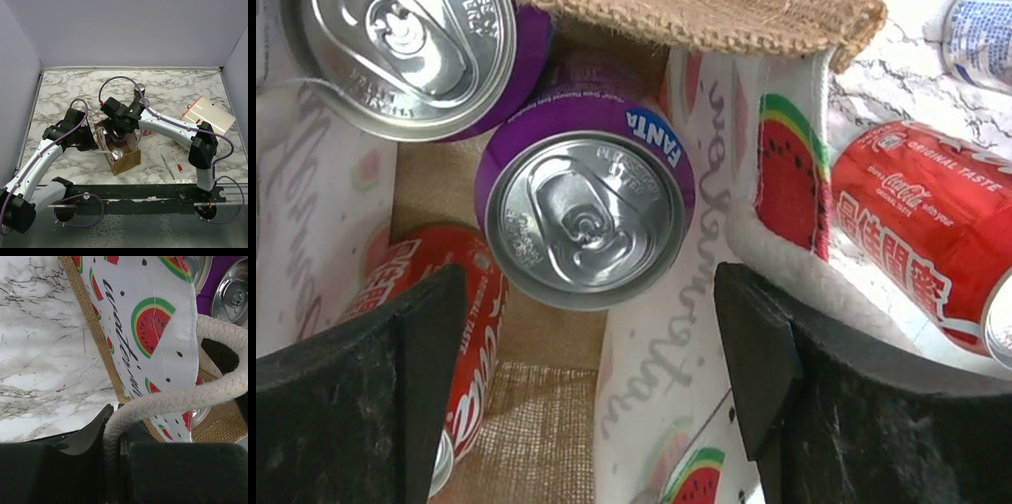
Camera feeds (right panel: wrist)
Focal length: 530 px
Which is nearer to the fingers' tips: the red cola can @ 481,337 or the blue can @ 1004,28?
the red cola can

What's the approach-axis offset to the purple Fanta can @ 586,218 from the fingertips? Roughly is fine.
7 mm

